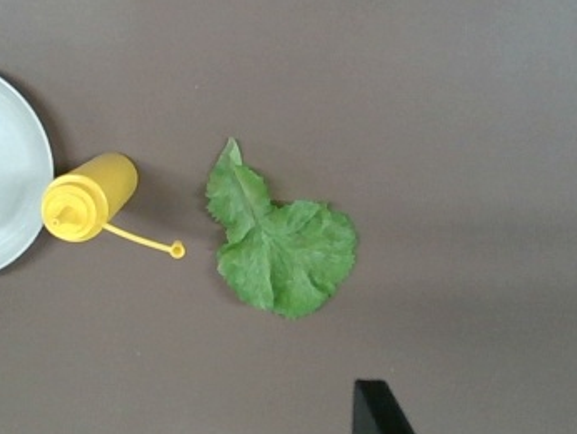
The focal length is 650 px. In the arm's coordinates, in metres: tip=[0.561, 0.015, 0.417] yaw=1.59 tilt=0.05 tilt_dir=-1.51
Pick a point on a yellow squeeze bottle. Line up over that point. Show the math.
Yellow squeeze bottle: at (80, 202)
Going straight down, the gripper lands at: (218, 172)
Offset right in the image ≈ -0.089 m
Offset up in the image ≈ -0.001 m
Image right, in the arm's axes = (cos(yaw), sin(yaw)) = (cos(1.59), sin(1.59)) = (-0.019, 1.000)
Image up, in the arm's axes = (-sin(yaw), cos(yaw)) = (-1.000, -0.019)
Move = offset right × image right + offset up × image up = -0.089 × (-0.019, 1.000) + (-0.001) × (-1.000, -0.019) = (0.003, -0.089) m
Goal = tip + move = (0.561, 0.015) + (0.003, -0.089) = (0.564, -0.074) m
Length of the move = √(0.003² + (-0.089)²) = 0.089 m
Lined up before moving (within 0.02 m)? 0.089 ≥ 0.02, so no
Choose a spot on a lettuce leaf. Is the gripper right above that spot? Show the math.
Lettuce leaf: at (287, 256)
Going straight down, the gripper lands at: (218, 172)
Offset right in the image ≈ 0.061 m
Offset up in the image ≈ -0.075 m
Image right, in the arm's axes = (cos(yaw), sin(yaw)) = (cos(1.59), sin(1.59)) = (-0.019, 1.000)
Image up, in the arm's axes = (-sin(yaw), cos(yaw)) = (-1.000, -0.019)
Move = offset right × image right + offset up × image up = 0.061 × (-0.019, 1.000) + (-0.075) × (-1.000, -0.019) = (0.074, 0.062) m
Goal = tip + move = (0.561, 0.015) + (0.074, 0.062) = (0.635, 0.077) m
Length of the move = √(0.074² + 0.062²) = 0.097 m
Lined up (within 0.02 m)? 0.097 ≥ 0.02, so no
